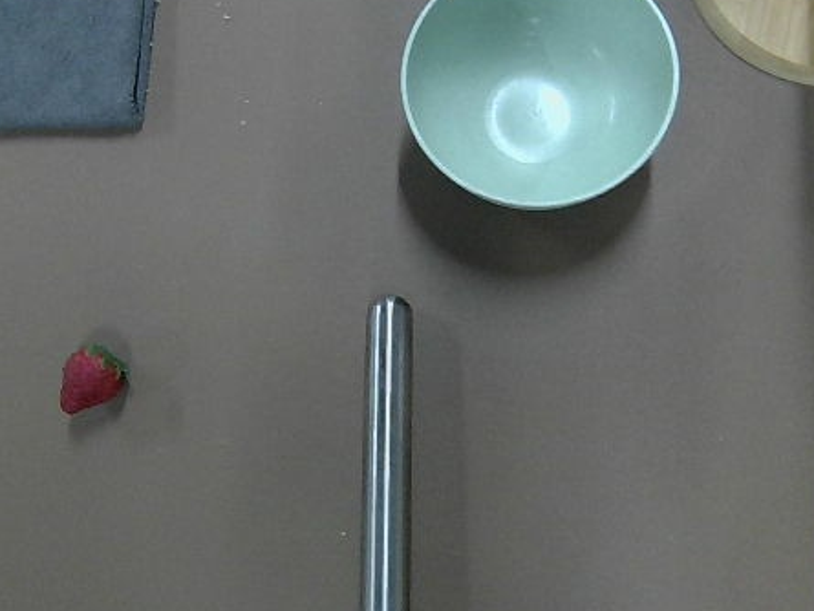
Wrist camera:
i need the depth for the strawberry
Give it in inches. Number only.
17.3
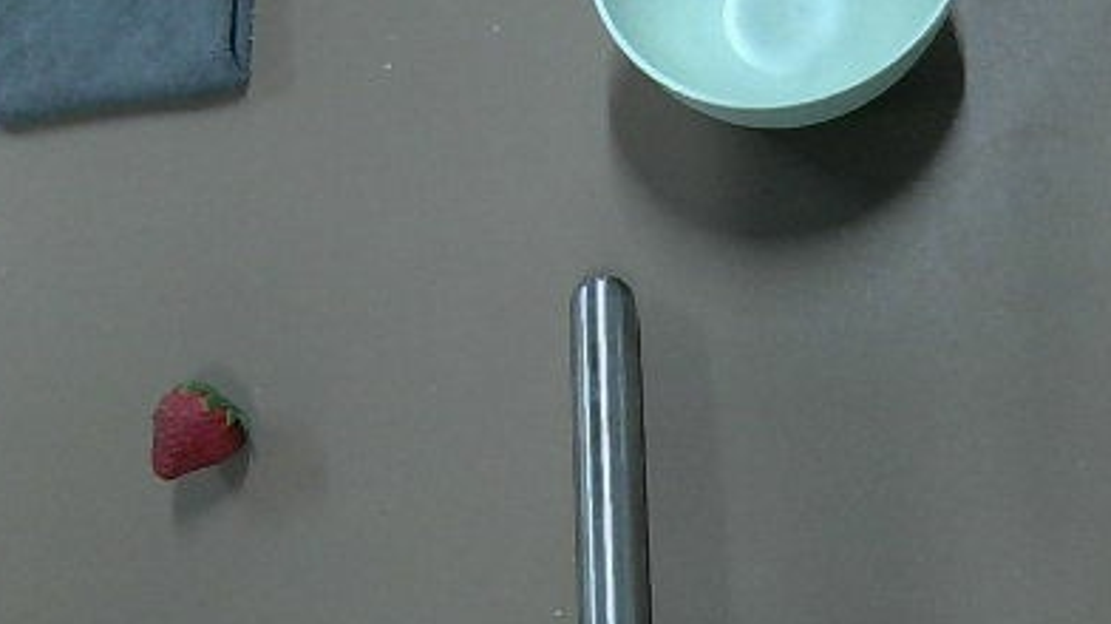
i need the depth for the strawberry
Give it in inches. Number only.
19.0
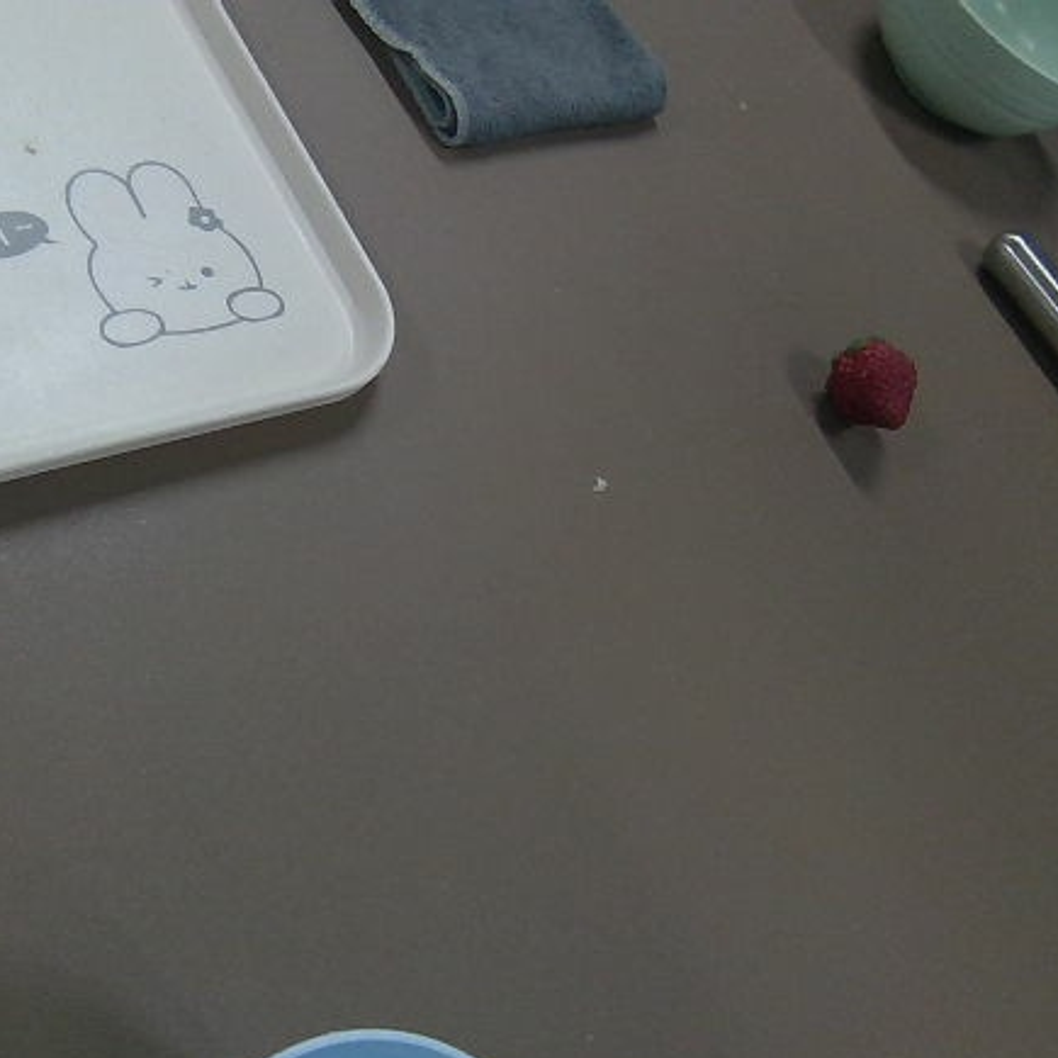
i need the depth for the pale green bowl
Give it in inches. Number only.
20.5
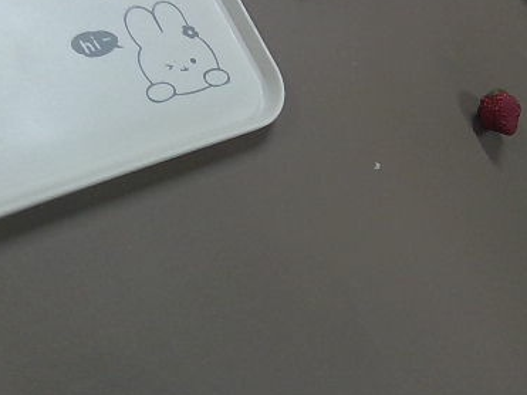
i need the depth for the strawberry
Give it in inches. Number only.
19.7
